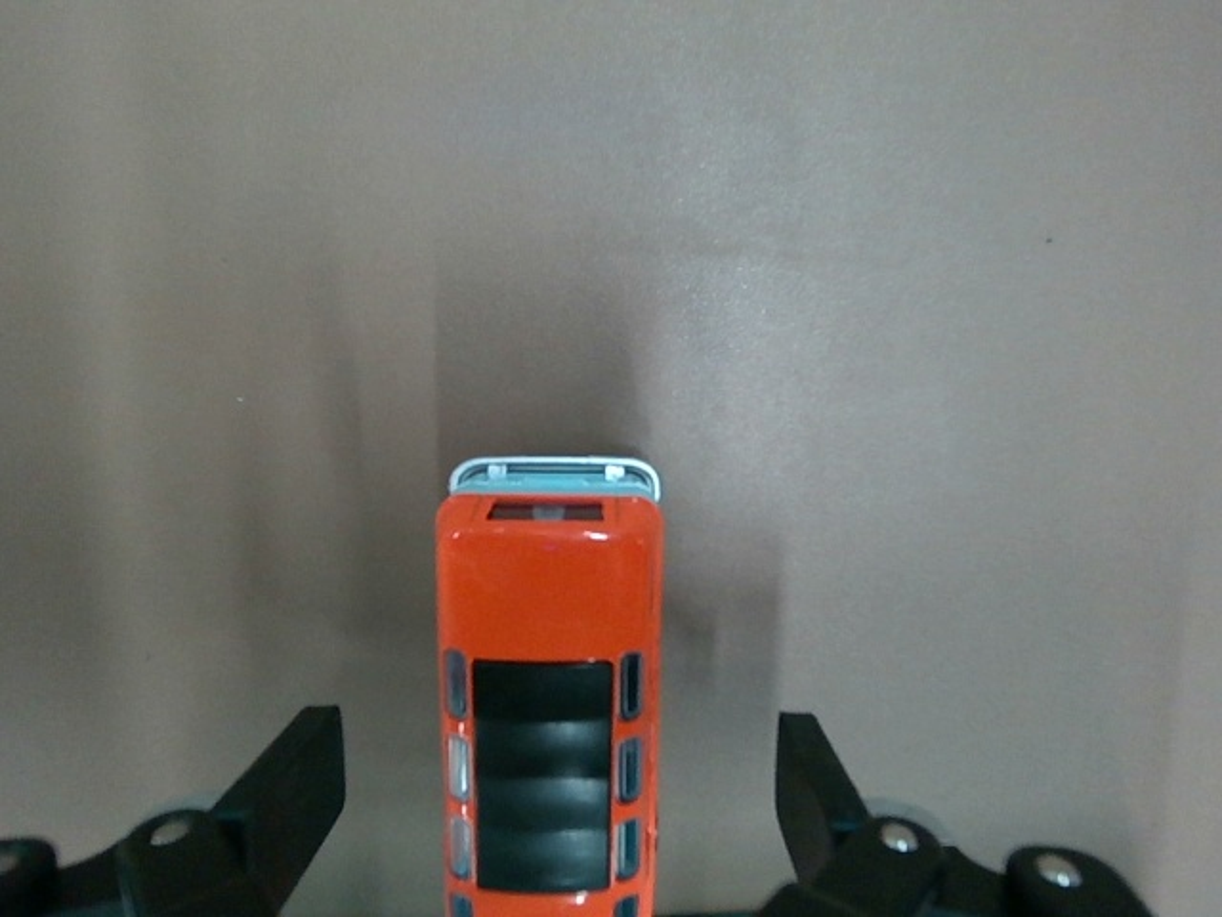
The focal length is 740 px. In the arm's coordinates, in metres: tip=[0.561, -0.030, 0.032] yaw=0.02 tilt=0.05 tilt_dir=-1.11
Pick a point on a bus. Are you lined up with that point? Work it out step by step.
Bus: at (550, 631)
Spot straight below the gripper: (567, 730)
Error right in the picture: about -0.002 m
Error up in the picture: about 0.031 m
Picture right, in the arm's axes = (cos(yaw), sin(yaw)) = (cos(0.02), sin(0.02)) = (1.000, 0.020)
Picture up, in the arm's axes = (-sin(yaw), cos(yaw)) = (-0.020, 1.000)
Move = error right * picture right + error up * picture up = -0.002 * (1.000, 0.020) + 0.031 * (-0.020, 1.000) = (-0.003, 0.031) m
New position = tip + move = (0.561, -0.030) + (-0.003, 0.031) = (0.558, 0.001) m
Distance to move = sqrt((-0.003)^2 + 0.031^2) = 0.031 m
Lined up (within 0.02 m)? 0.031 >= 0.02, so no
